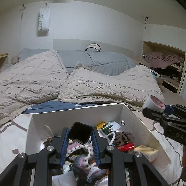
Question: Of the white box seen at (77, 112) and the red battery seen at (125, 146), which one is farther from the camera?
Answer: white box

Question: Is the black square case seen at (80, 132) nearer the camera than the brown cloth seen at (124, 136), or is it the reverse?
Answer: black square case

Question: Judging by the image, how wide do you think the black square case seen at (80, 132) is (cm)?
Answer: 2.6

